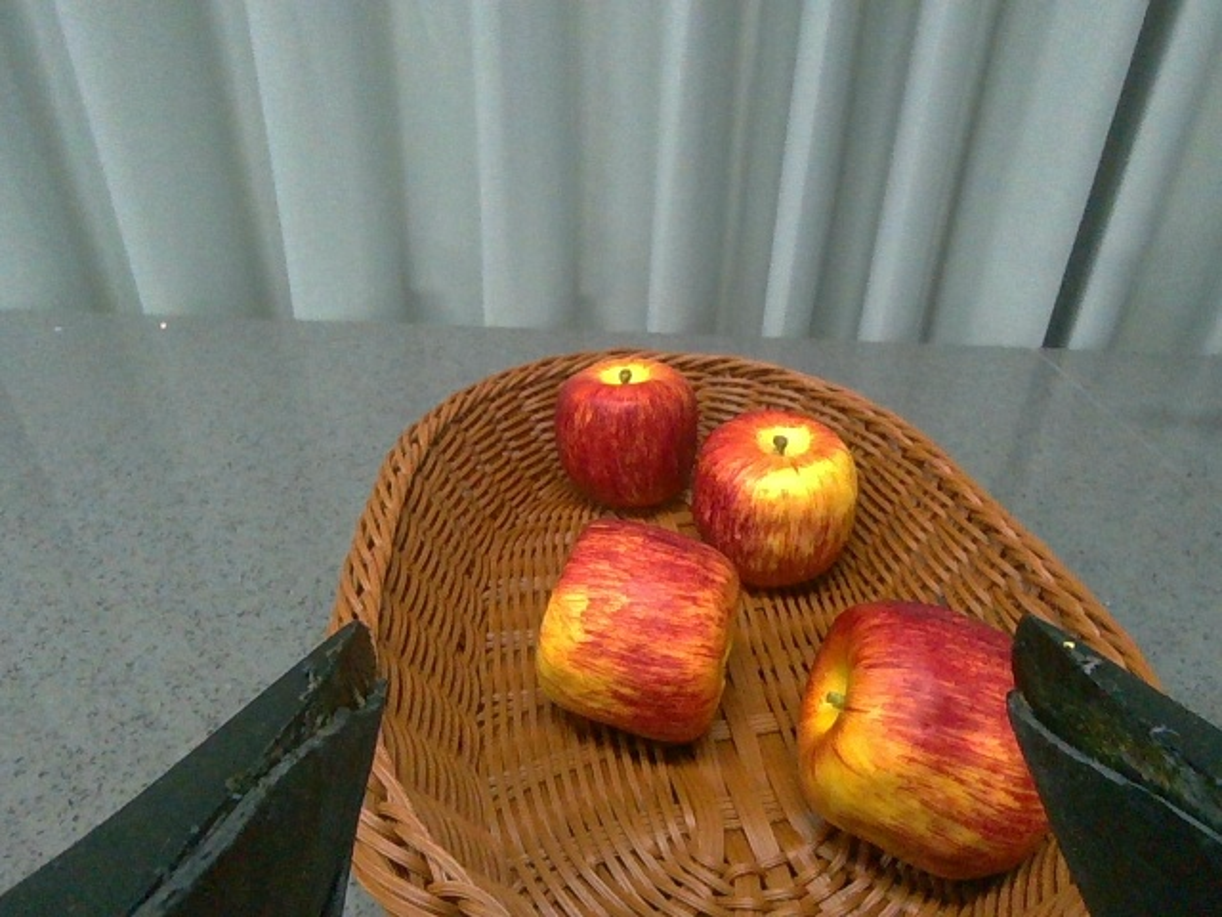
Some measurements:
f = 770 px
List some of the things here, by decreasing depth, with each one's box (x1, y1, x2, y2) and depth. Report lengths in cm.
- white curtain: [0, 0, 1222, 353], 59.9 cm
- red apple: [554, 359, 697, 508], 34.2 cm
- red apple: [691, 409, 857, 586], 29.8 cm
- brown wicker basket: [330, 352, 1157, 917], 23.7 cm
- red apple: [537, 520, 739, 743], 22.3 cm
- red apple: [798, 602, 1048, 879], 18.8 cm

